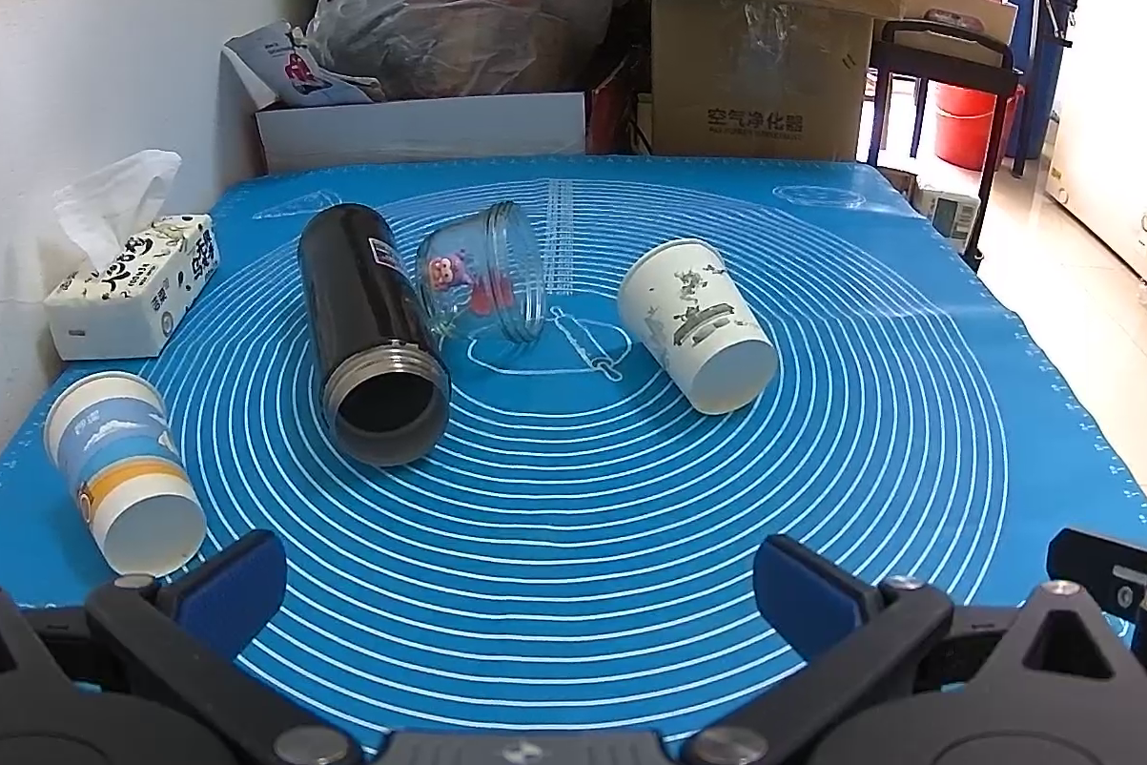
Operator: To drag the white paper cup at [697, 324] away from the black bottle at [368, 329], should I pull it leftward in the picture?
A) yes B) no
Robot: B)
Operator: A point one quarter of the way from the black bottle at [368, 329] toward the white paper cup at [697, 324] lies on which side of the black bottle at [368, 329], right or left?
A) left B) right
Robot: B)
